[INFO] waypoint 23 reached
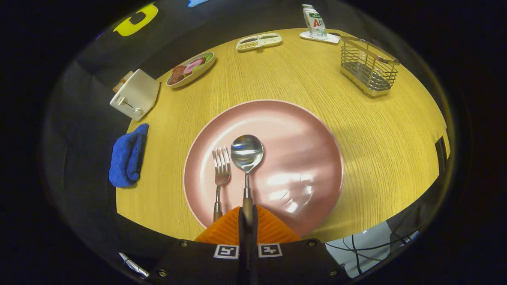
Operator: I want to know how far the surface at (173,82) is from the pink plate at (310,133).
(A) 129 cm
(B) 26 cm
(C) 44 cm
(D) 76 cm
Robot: (C)
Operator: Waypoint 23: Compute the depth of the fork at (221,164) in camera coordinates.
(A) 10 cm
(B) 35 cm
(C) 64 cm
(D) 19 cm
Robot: (D)
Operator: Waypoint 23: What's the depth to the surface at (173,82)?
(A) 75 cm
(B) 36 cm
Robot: (B)
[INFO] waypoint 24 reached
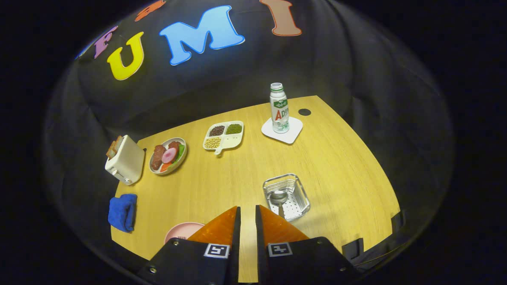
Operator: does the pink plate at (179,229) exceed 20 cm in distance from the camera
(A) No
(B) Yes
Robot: (B)
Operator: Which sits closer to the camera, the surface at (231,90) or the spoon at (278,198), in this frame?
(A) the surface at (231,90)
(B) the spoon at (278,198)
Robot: (B)
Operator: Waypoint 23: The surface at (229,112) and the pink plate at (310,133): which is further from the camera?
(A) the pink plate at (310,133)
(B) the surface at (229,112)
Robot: (B)
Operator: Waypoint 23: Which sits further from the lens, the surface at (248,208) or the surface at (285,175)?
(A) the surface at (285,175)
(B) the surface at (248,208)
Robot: (A)
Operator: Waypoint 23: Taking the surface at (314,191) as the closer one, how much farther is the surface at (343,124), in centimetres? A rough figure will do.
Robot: 3 cm
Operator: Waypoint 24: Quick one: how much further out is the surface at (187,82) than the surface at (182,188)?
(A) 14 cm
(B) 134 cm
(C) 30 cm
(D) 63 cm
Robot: (A)
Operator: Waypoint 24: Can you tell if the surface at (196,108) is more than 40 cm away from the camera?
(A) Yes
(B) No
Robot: (A)
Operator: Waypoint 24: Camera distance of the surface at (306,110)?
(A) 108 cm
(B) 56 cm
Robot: (B)
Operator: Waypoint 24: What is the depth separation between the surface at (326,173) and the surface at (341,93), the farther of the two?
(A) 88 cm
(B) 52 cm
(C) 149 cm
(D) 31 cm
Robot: (D)
